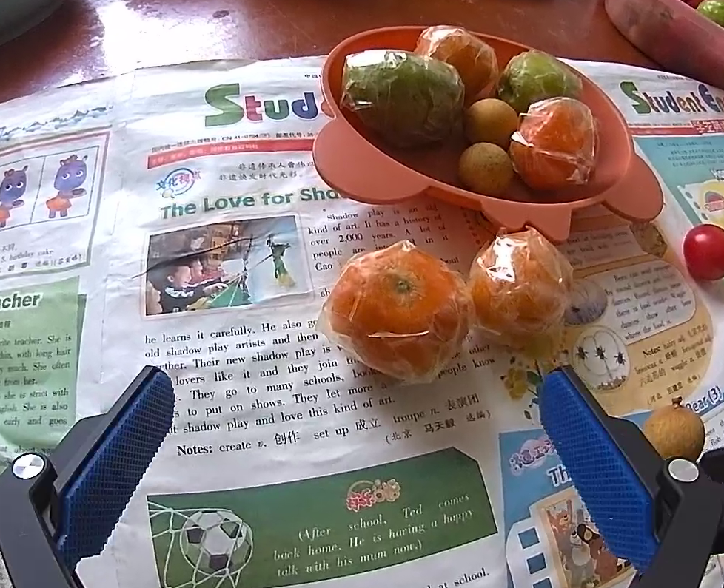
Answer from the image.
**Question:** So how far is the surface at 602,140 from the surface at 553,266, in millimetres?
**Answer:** 111 mm.

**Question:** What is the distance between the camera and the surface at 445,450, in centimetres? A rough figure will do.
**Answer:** 14 cm.

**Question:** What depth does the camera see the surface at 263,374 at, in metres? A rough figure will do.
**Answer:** 0.14 m.

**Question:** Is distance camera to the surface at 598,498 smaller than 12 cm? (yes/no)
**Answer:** Yes.

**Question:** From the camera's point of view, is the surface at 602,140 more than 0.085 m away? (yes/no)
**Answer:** Yes.

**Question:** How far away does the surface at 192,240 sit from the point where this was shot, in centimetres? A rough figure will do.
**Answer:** 16 cm.

